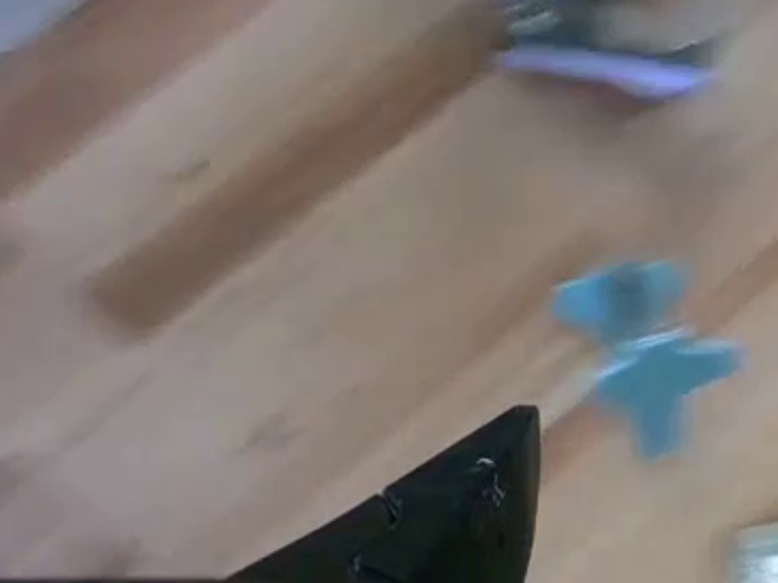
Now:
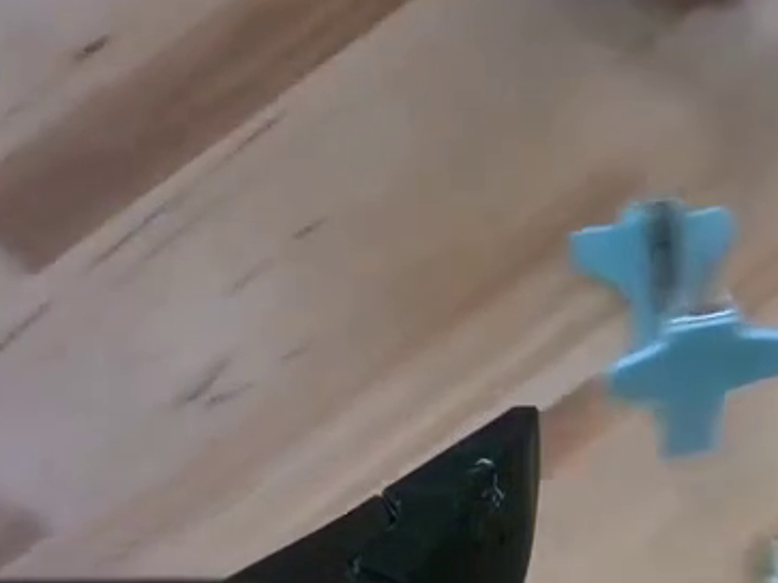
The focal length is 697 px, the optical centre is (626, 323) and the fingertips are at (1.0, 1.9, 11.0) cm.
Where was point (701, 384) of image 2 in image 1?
[667, 389]
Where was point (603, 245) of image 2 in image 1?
[580, 294]
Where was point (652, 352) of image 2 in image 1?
[625, 365]
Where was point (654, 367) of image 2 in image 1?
[628, 376]
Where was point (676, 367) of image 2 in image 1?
[646, 375]
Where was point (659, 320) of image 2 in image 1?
[628, 344]
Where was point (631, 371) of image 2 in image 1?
[609, 380]
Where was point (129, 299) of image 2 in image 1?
[211, 363]
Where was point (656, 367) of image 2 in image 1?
[630, 376]
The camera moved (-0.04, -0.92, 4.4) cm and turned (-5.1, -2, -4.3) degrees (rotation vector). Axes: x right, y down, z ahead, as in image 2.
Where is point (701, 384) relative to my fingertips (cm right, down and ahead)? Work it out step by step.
Match in image 1: (667, 389)
Lens distortion: small
Corrected for the turn = (667, 389) rotated by (5.1, 2, 4.3) degrees = (688, 331)
Disparity in y = 331 - 384 = -53 px
Pixels from centre = 331 - 323 = 8 px
Depth = (focal length * move down - pixels from centre * move ahead) / disparity = (697 * (-0.92) - 8 * 4.4) / (-53) = (-641.24 - 35.2) / (-53) = -676.44 / (-53) = 12.8 cm
Right of the camera = (x - centre x) * depth / focal length = (701 - 626) * 12.8 / 697 = 1.4 cm
Down from the camera = (y - centre y) * depth / focal length = (384 - 323) * 12.8 / 697 = 1.1 cm
Offset = (right, down, depth) - fingertips = (1.4, 1.1, 12.8) - (1.0, 1.9, 11.0) = (0.4, -0.8, 1.8) cm
Is that point where the fingertips would close? no
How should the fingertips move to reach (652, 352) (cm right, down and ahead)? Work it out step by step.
Match in image 1: (625, 365)
Lens distortion: small
Corrected for the turn = (625, 365) rotated by (5.1, 2, 4.3) degrees = (648, 304)
Disparity in y = 304 - 352 = -48 px
Pixels from centre = 304 - 323 = -19 px
Depth = (focal length * move down - pixels from centre * move ahead) / disparity = (697 * (-0.92) - (-19) * 4.4) / (-48) = (-641.24 - (-83.6)) / (-48) = -557.64 / (-48) = 11.6 cm
Right of the camera = (x - centre x) * depth / focal length = (652 - 626) * 11.6 / 697 = 0.4 cm
Down from the camera = (y - centre y) * depth / focal length = (352 - 323) * 11.6 / 697 = 0.5 cm
Offset = (right, down, depth) - fingertips = (0.4, 0.5, 11.6) - (1.0, 1.9, 11.0) = (-0.6, -1.4, 0.6) cm
Is that point where the fingertips would close? maybe
